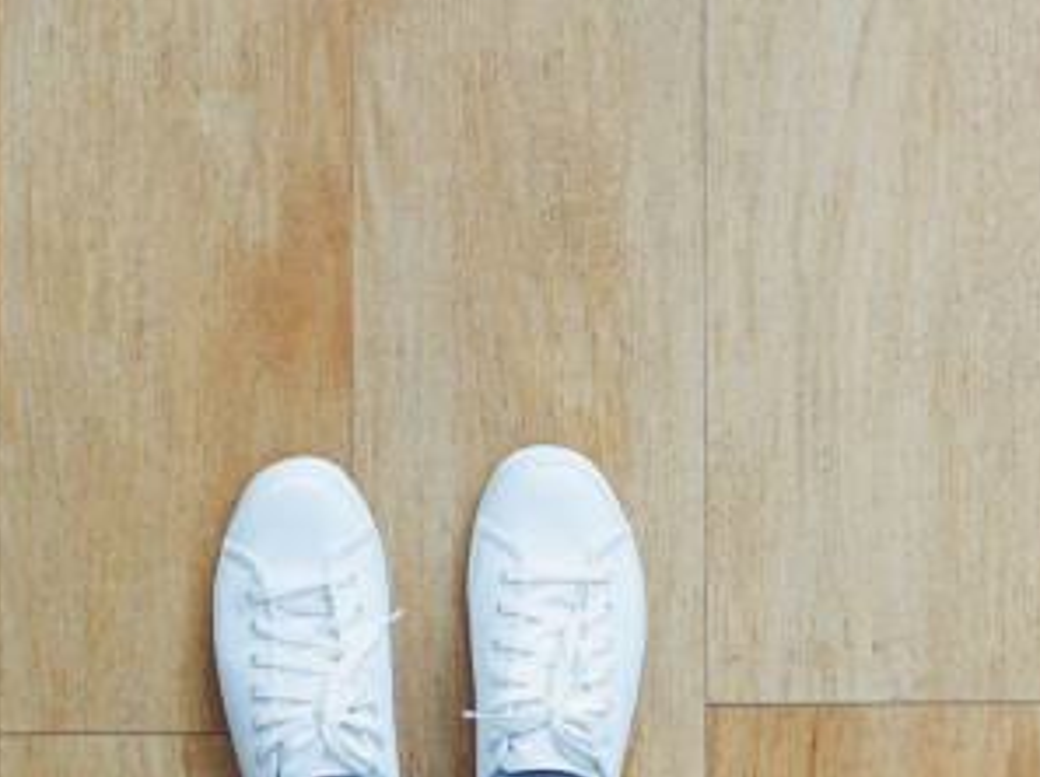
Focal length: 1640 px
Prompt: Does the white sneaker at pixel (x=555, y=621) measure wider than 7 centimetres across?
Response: yes

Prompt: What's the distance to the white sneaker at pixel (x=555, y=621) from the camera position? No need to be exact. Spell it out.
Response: ninety-seven centimetres

